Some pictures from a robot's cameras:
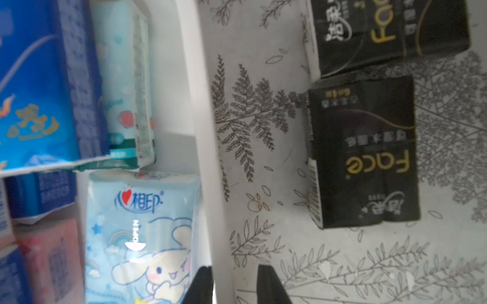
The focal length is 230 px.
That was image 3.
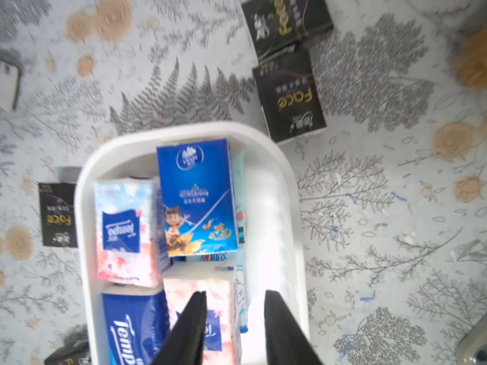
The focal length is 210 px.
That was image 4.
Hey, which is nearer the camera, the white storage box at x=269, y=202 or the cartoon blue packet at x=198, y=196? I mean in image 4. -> the cartoon blue packet
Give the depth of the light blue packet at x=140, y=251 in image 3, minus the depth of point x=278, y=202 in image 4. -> -93 mm
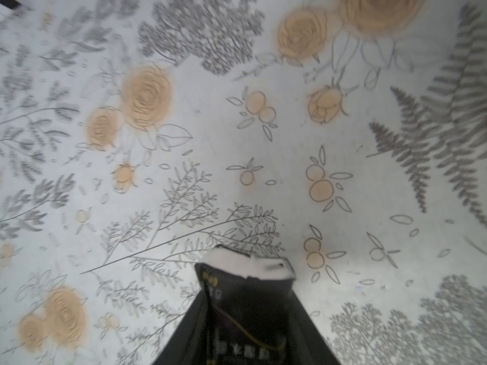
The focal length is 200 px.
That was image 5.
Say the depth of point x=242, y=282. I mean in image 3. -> 140 mm
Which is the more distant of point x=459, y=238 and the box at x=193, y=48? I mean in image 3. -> point x=459, y=238
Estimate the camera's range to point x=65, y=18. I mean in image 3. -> 81 mm
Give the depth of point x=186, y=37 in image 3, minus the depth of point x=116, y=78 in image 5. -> -80 mm
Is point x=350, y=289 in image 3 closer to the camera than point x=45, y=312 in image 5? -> yes
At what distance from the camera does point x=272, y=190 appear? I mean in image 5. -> 120 mm
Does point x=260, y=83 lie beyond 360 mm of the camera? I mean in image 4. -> no
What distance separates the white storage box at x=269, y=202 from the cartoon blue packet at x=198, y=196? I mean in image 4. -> 80 mm
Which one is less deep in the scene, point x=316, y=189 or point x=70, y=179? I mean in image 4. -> point x=316, y=189
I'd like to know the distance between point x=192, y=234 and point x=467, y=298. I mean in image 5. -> 147 mm
